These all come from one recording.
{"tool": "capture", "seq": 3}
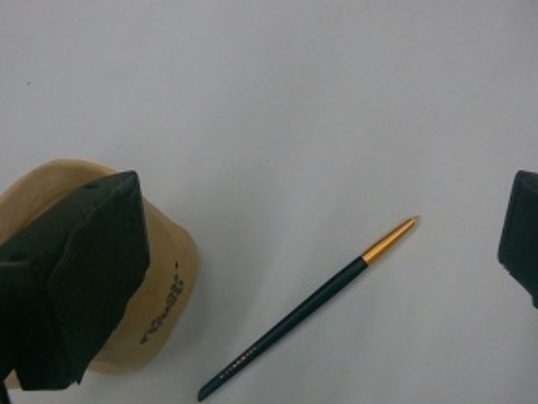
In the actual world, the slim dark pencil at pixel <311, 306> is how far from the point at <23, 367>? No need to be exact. 16cm
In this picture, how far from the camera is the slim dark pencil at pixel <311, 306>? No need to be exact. 21cm
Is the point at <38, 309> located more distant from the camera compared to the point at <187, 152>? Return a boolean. false
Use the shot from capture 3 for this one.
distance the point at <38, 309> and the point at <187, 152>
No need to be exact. 20cm
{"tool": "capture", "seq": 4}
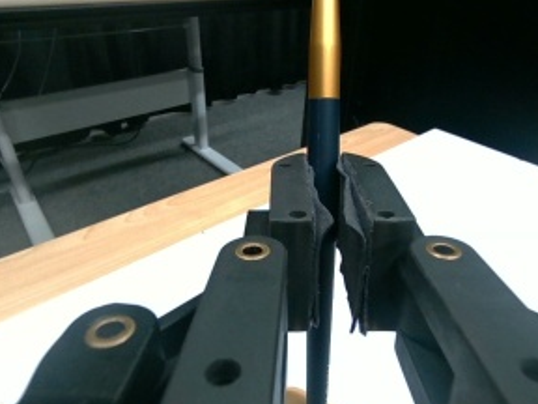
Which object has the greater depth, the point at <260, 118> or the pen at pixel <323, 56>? the point at <260, 118>
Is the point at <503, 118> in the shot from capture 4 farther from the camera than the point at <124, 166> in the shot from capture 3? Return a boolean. true
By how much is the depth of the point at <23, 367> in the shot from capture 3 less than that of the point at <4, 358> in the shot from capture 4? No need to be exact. 19cm
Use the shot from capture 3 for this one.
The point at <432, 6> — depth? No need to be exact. 27cm
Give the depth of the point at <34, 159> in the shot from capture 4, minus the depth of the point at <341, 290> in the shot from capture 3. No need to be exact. 166cm
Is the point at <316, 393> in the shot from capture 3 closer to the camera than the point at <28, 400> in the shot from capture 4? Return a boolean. false
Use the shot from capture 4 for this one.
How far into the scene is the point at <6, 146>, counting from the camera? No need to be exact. 142cm
